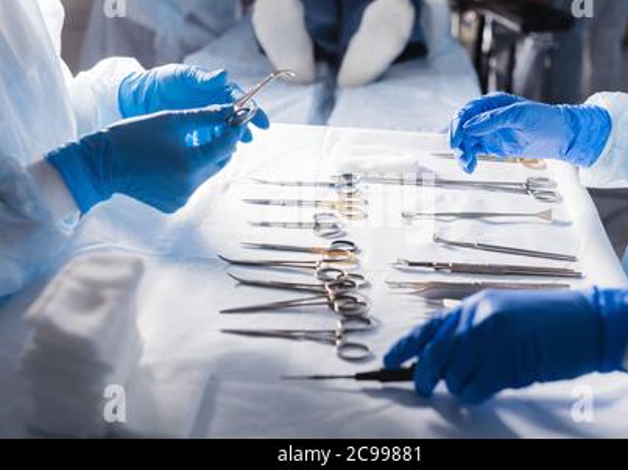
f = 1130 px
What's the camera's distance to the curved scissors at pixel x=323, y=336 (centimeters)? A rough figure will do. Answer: The curved scissors at pixel x=323, y=336 sits about 94 centimetres away.
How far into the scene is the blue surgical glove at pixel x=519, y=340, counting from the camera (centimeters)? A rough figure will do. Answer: Estimated at 88 centimetres.
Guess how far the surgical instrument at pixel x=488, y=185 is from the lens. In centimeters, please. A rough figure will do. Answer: Looks like 122 centimetres.
